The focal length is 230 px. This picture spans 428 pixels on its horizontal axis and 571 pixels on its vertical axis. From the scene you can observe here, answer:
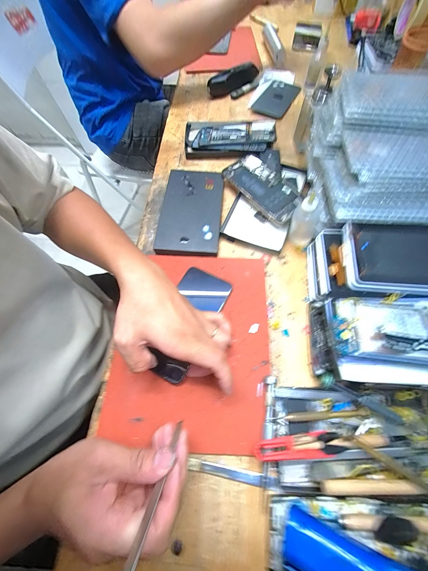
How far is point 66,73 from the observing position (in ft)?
2.027

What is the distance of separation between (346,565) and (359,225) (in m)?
0.347

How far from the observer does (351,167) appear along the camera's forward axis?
0.269 meters

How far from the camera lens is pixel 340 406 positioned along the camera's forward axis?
0.263 meters

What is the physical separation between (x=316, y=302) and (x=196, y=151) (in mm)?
367

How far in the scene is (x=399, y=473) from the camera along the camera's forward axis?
22.1 centimetres

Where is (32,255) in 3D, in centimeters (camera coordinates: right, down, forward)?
(-21.0, -3.4, 26.9)

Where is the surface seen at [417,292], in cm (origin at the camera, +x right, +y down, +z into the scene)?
(24.7, 0.9, 26.5)

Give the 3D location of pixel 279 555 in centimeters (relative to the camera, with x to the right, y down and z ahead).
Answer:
(6.0, 24.7, 20.2)

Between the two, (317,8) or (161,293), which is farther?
(317,8)

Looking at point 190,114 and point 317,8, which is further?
point 317,8

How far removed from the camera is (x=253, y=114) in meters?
0.495

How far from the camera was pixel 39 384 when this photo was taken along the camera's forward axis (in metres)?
0.273

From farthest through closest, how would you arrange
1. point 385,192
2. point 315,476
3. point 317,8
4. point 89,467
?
point 317,8 → point 385,192 → point 315,476 → point 89,467

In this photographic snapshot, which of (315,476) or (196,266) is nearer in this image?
(315,476)

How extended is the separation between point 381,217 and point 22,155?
1.455 feet

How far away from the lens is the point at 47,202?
0.311 metres

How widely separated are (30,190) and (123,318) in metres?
0.195

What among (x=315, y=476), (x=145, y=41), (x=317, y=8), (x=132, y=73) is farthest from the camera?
(x=317, y=8)

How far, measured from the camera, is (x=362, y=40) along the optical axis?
52.4 cm

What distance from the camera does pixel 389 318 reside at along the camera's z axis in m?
0.251

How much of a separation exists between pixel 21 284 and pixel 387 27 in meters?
0.886
